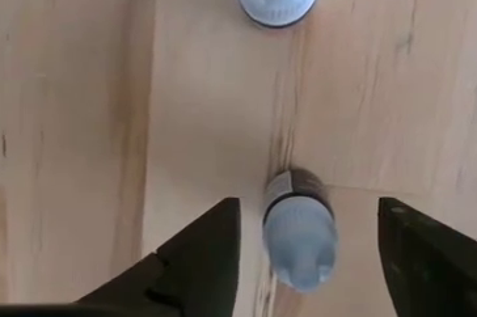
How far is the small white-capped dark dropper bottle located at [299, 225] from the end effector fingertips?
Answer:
1.5 cm
